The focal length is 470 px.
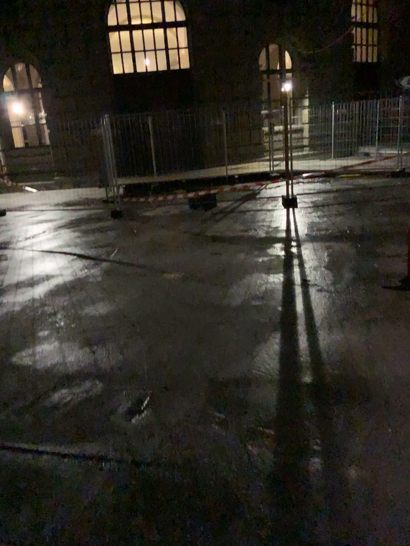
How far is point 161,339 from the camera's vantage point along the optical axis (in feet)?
10.9

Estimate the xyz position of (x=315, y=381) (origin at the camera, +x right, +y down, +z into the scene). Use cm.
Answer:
(61, 60, 260)

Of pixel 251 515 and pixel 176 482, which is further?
pixel 176 482

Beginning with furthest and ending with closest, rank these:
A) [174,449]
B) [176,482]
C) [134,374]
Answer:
[134,374]
[174,449]
[176,482]

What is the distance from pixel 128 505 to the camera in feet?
5.91

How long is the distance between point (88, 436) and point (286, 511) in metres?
0.99

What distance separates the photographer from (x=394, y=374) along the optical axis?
8.55 ft

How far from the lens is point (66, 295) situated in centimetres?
437

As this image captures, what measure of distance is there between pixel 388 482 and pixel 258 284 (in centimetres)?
267

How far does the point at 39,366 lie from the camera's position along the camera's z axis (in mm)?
2996

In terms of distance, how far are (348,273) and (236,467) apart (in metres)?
2.94

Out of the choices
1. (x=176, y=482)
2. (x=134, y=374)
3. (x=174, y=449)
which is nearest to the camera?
(x=176, y=482)

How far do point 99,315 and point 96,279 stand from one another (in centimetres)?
99

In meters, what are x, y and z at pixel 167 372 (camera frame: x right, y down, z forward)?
(-0.22, 0.60, 2.82)

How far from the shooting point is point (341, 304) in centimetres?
374

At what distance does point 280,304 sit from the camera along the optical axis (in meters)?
3.86

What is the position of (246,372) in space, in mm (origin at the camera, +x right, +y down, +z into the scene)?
(246, 584, 2758)

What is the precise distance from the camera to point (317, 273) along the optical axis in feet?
15.0

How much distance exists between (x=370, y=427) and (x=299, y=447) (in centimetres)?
37

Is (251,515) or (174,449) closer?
(251,515)

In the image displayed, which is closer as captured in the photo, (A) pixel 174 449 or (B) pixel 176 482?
(B) pixel 176 482

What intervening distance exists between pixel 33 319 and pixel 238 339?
1741 mm

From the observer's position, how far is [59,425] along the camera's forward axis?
2324 mm
